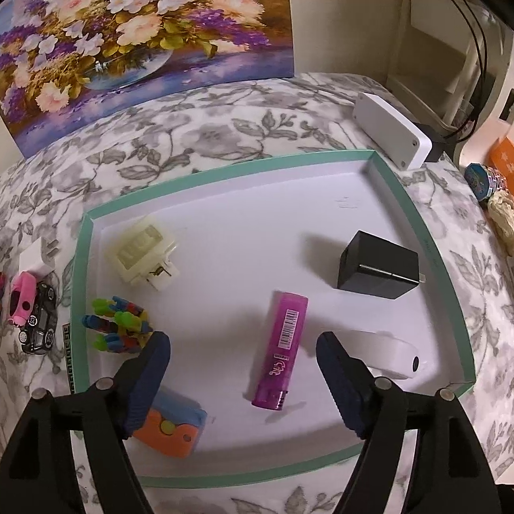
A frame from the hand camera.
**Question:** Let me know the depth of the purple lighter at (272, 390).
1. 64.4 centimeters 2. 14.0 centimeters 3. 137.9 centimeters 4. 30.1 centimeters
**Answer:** 2

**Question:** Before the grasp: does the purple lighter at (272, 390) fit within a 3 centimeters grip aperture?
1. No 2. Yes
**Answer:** 2

